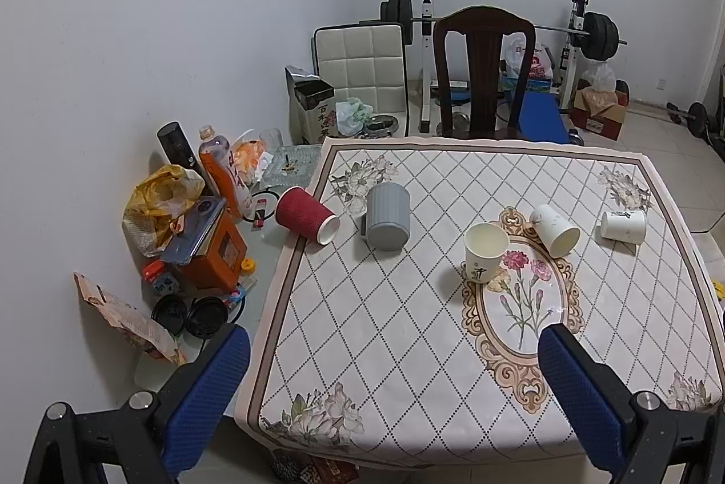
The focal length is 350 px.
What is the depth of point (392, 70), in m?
1.44
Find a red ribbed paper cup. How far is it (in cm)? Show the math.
Position in the image: (298, 210)
Endpoints: (279, 199), (337, 231)
Size in pixels = √((337 − 279)² + (231 − 199)²) = 66 px
True size ≈ 12.6 cm
Distance = focal length × true size / size in pixels = 350 × 12.6 / 66 = 66.8 cm
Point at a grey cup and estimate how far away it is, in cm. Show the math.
Position in the image: (387, 220)
Endpoints: (385, 182), (385, 250)
Size in pixels = 250 − 182 = 68 px
True size ≈ 12.4 cm
Distance = focal length × true size / size in pixels = 350 × 12.4 / 68 = 63.8 cm
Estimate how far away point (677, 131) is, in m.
2.15
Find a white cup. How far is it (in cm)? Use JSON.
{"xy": [485, 241], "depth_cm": 54.4}
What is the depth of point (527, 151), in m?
0.82
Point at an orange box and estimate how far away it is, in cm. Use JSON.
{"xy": [216, 264], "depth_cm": 54.9}
